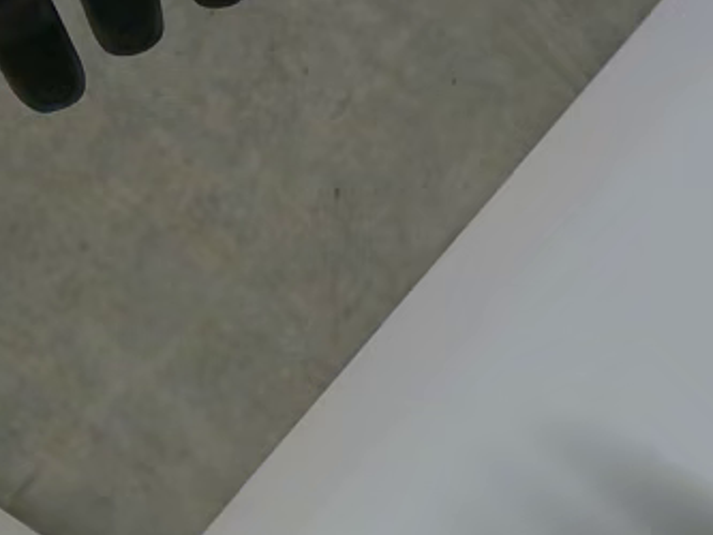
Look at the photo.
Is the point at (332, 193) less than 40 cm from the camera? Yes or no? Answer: No
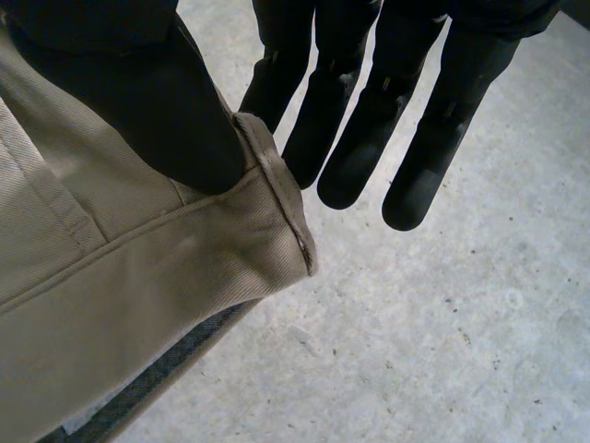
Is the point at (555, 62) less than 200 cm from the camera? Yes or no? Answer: Yes
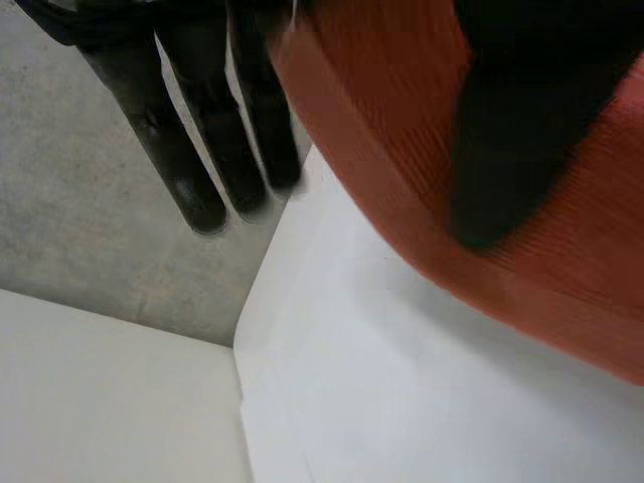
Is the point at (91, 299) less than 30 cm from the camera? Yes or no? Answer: No
